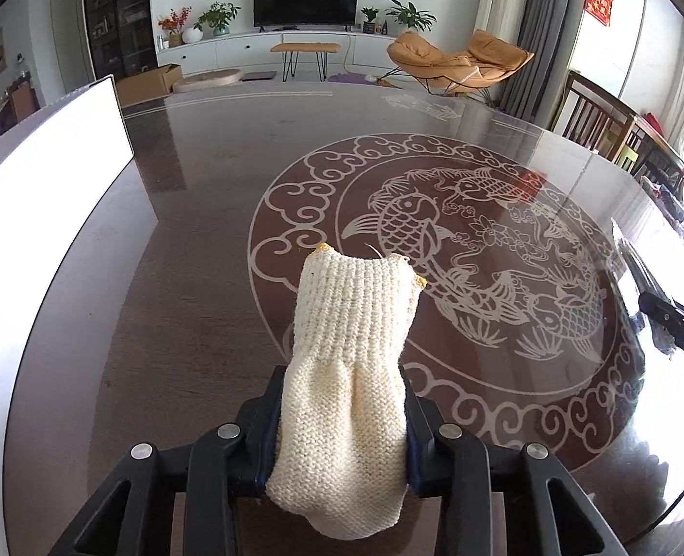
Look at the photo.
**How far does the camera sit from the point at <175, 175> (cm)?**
21.0 cm

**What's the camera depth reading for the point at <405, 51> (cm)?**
144.9 cm

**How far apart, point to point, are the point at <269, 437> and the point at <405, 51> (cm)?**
205.8 cm

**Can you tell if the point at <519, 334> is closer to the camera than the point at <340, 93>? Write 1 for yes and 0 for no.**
1

